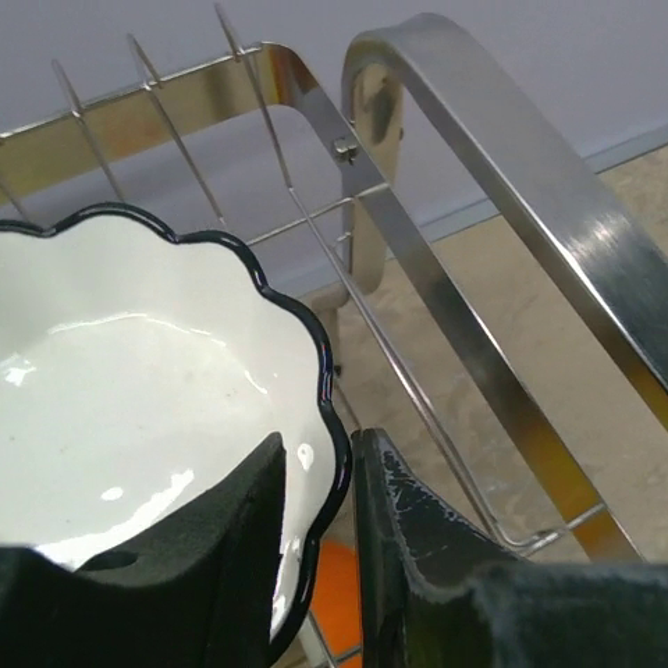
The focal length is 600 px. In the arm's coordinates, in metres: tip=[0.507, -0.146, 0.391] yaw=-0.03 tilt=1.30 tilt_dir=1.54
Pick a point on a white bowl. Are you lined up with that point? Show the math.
White bowl: at (53, 383)
Going straight down, the gripper lands at: (328, 441)
Gap right in the image ~ -0.083 m
Gap up in the image ~ 0.024 m
Image right, in the arm's axes = (cos(yaw), sin(yaw)) = (cos(-0.03), sin(-0.03)) = (1.000, -0.030)
Image up, in the arm's axes = (-sin(yaw), cos(yaw)) = (0.030, 1.000)
Move = gap right * image right + gap up * image up = -0.083 * (1.000, -0.030) + 0.024 * (0.030, 1.000) = (-0.082, 0.026) m
Target = tip + move = (0.507, -0.146) + (-0.082, 0.026) = (0.425, -0.120) m
Length of the move = sqrt((-0.082)**2 + 0.026**2) = 0.086 m
Lined up (within 0.02 m)? 0.086 >= 0.02, so no
